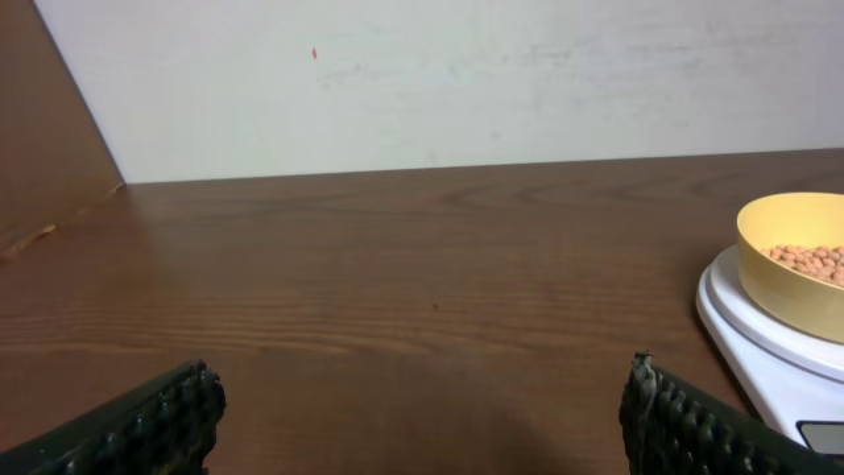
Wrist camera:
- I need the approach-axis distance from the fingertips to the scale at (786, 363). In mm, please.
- 128 mm
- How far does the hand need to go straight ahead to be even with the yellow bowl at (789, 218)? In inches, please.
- 8.4 in
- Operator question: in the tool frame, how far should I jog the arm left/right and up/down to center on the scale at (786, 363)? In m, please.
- Right by 0.222 m, then down by 0.110 m
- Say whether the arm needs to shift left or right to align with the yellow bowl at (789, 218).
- Right
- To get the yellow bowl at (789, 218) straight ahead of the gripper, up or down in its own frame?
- Down
